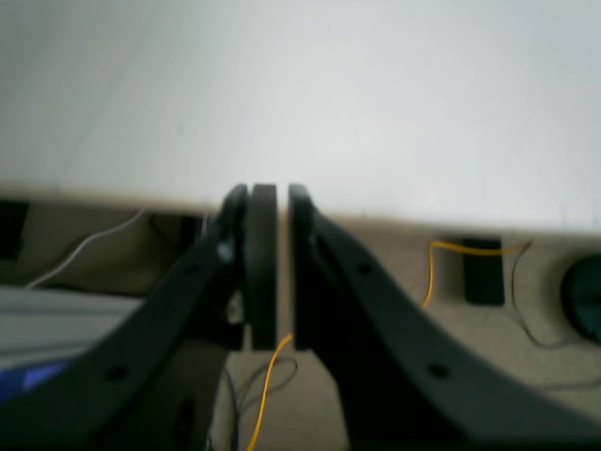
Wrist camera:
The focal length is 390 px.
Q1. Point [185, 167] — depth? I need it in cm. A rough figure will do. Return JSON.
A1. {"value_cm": 20}

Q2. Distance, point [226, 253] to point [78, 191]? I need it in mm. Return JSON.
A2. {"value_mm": 145}

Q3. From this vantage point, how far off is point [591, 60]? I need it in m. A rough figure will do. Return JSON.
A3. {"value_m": 0.21}

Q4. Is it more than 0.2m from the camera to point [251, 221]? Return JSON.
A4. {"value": false}

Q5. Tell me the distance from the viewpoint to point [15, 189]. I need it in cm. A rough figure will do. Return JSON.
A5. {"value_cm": 20}

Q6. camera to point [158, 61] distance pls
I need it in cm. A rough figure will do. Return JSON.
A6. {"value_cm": 21}

